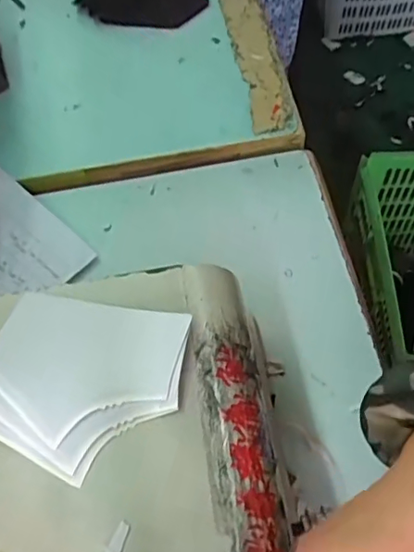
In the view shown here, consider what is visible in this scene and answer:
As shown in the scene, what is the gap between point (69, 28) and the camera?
798 millimetres

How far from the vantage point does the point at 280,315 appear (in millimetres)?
571

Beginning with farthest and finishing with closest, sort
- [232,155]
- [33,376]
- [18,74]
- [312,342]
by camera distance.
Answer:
[18,74] > [232,155] > [312,342] > [33,376]

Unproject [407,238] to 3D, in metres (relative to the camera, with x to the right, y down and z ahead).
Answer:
(0.529, -0.098, 1.438)

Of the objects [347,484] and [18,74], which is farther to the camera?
[18,74]

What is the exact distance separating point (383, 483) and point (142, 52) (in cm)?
65.9

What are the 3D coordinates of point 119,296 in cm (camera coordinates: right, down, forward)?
(-6.6, 1.7, 42.4)

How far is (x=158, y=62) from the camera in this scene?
2.495ft

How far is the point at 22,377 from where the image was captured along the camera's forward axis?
0.389m

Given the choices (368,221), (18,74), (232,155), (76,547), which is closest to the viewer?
(76,547)

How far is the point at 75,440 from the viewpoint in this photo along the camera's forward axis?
369mm

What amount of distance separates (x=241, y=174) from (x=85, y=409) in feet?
1.235

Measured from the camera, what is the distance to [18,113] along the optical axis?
72.6 cm

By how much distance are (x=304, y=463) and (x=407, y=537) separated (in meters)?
0.235

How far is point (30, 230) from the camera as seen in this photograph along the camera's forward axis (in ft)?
2.095

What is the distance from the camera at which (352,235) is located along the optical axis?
1.276 m

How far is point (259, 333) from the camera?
55.6 centimetres

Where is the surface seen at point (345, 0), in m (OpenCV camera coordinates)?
(0.468, -0.917, 1.926)

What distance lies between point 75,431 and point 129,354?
64mm

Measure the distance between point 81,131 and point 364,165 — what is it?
0.631 m

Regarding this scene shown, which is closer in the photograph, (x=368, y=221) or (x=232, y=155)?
(x=232, y=155)

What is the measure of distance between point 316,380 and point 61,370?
254 mm

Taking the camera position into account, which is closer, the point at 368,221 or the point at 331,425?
the point at 331,425
